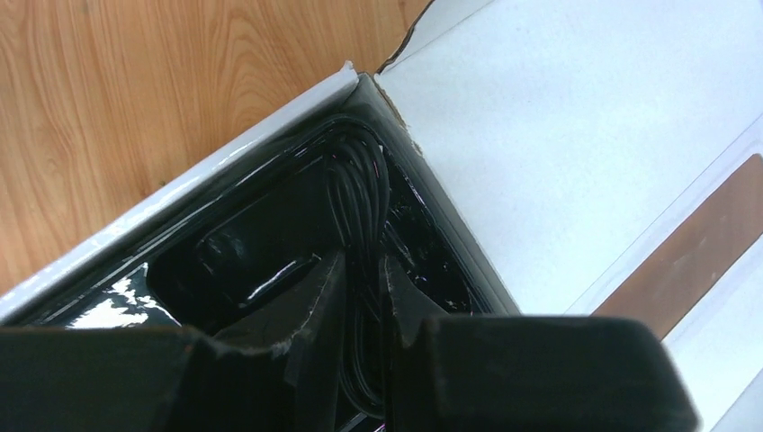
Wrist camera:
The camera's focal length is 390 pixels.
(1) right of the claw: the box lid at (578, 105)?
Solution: Yep.
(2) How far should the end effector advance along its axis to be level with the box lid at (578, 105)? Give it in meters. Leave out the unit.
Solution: 0.060
